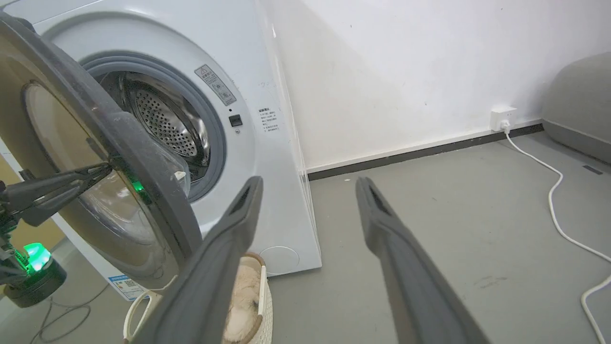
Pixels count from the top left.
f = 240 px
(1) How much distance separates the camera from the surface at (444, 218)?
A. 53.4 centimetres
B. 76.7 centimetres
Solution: B
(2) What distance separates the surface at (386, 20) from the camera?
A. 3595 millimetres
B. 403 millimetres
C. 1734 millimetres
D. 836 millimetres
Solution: D
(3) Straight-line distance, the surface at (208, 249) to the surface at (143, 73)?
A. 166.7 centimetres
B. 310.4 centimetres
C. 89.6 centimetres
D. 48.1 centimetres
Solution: D
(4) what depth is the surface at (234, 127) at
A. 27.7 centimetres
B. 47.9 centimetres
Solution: B
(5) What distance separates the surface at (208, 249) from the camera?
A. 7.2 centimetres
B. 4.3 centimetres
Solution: A
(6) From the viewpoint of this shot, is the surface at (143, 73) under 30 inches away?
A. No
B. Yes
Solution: B
